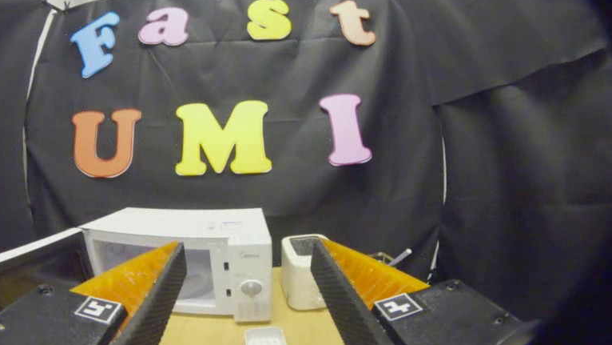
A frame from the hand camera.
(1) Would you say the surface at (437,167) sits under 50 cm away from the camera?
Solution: Nope
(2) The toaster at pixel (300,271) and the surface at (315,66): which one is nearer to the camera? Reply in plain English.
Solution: That would be the toaster at pixel (300,271).
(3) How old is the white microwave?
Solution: The photo can't show how old the microwave is.
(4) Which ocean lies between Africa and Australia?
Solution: The Indian Ocean lies between Africa and Australia.
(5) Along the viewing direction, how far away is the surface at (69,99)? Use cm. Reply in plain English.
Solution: Roughly 68.9 cm.
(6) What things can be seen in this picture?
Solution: There is a white microwave, a pale toaster, a small white dish, colourful letters on a black cloth, and a gripper with two orange and black fingers.
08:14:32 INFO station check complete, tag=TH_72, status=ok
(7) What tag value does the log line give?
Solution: The log line gives the tag as TH_72.
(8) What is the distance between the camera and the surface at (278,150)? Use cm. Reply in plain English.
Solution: 94.0 cm, roughly.
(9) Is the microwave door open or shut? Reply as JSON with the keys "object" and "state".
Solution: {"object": "microwave door", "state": "open"}
